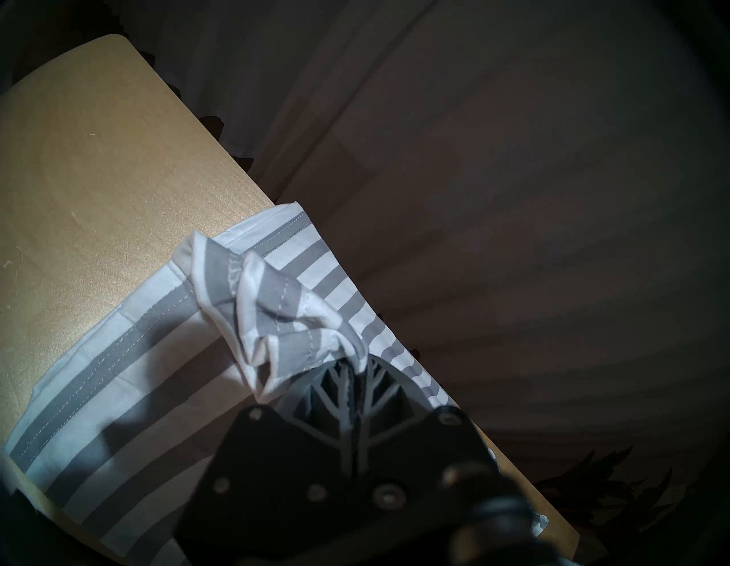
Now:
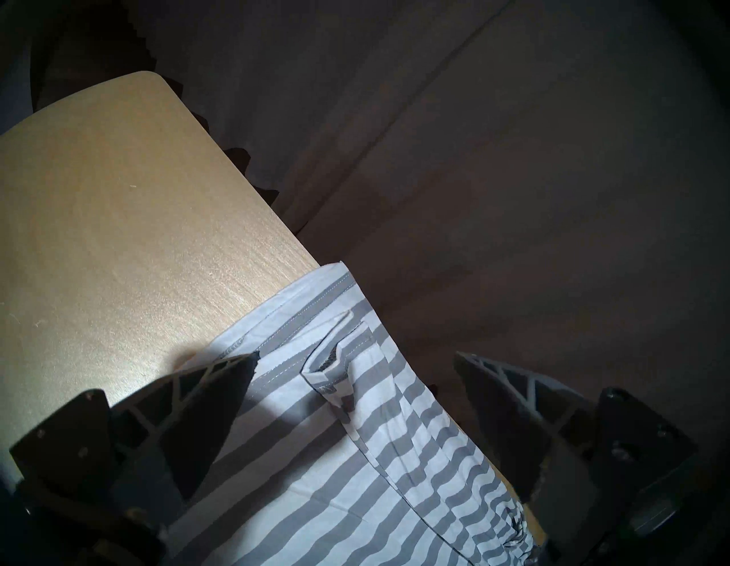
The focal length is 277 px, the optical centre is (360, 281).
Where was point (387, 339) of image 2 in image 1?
[345, 281]
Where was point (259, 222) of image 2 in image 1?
[214, 165]
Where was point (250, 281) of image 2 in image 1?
[204, 221]
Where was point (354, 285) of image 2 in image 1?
[309, 226]
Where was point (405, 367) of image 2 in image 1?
[367, 309]
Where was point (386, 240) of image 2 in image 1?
[364, 206]
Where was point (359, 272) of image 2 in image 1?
[337, 237]
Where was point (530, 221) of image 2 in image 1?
[504, 181]
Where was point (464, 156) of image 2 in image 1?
[438, 115]
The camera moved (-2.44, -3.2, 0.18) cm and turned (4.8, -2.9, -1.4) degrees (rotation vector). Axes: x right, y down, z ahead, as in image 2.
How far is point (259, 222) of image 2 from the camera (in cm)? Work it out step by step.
Match in image 1: (214, 165)
Lens distortion: too large to triangulate
Depth by eye ~ 23.9 cm
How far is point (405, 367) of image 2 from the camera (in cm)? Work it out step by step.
Match in image 1: (367, 309)
Lens distortion: small
With the camera's turn undone = (367, 309) rotated by (-4.8, 2.9, 1.4) degrees = (380, 333)
Shift in y = 333 - 367 = -34 px
Pixels from centre = 333 - 281 = 52 px
Depth = (focal length * move down - pixels from centre * move ahead) / shift = (277 * (-3.2) - 52 * 0.18) / (-34) = (-886.4 - 9.36) / (-34) = -895.76 / (-34) = 26.3 cm
